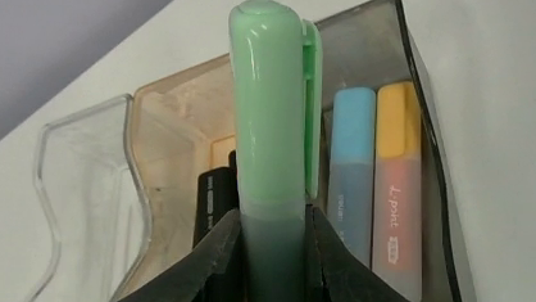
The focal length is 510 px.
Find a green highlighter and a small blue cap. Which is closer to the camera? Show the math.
Green highlighter: at (273, 45), depth ≈ 9.8 cm
Small blue cap: at (353, 104), depth ≈ 26.7 cm
Comparison: 9.8 < 26.7
Closer: green highlighter
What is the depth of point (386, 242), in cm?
23.9
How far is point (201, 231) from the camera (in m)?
0.277
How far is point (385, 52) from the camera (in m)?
0.258
